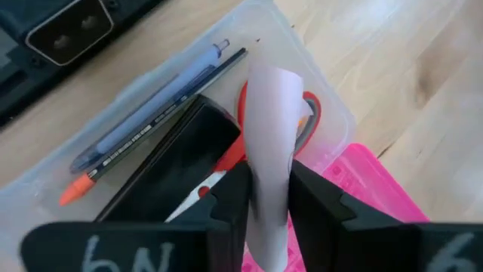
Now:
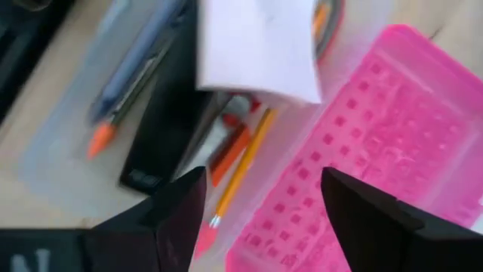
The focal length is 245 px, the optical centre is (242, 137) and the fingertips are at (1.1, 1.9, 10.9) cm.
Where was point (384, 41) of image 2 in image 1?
[347, 152]
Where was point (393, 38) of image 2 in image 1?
[353, 151]
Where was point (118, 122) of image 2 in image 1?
[100, 176]
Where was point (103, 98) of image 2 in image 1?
[91, 152]
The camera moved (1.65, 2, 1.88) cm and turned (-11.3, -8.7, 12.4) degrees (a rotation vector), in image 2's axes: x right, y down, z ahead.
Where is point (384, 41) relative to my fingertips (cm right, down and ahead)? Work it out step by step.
Same point in image 1: (347, 152)
Lens distortion: small
Without the rotation = (347, 152) rotated by (11.3, 8.7, -12.4) degrees = (392, 73)
Disparity in y = 73 - 41 = 32 px
Pixels from centre = 73 - 137 = -64 px
Depth = (focal length · move down - pixels from centre · move ahead) / disparity = (245 · 2 - (-64) · 1.88) / 32 = (490 - (-120.32)) / 32 = 610.32 / 32 = 19.1 cm
Right of the camera = (x - centre x) · depth / focal length = (384 - 242) · 19.1 / 245 = 11.1 cm
Down from the camera = (y - centre y) · depth / focal length = (41 - 137) · 19.1 / 245 = -7.5 cm
From the fingertips = (right, down, depth) - fingertips = (11.1, -7.5, 19.1) - (1.1, 1.9, 10.9) = (10.0, -9.4, 8.2) cm
Is that point where the fingertips would close? no
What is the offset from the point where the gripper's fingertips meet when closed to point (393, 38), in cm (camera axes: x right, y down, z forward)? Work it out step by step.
Same point in image 1: (353, 151)
Lens distortion: small
Without the rotation = (353, 151) rotated by (11.3, 8.7, -12.4) degrees = (399, 71)
Disparity in y = 71 - 38 = 33 px
Pixels from centre = 71 - 137 = -66 px
Depth = (focal length · move down - pixels from centre · move ahead) / disparity = (245 · 2 - (-66) · 1.88) / 33 = (490 - (-124.08)) / 33 = 614.08 / 33 = 18.6 cm
Right of the camera ≈ 11.6 cm
Down from the camera ≈ -7.6 cm
From the fingertips = (right, down, depth) - fingertips = (11.6, -7.6, 18.6) - (1.1, 1.9, 10.9) = (10.5, -9.5, 7.7) cm
Is that point where the fingertips would close? no
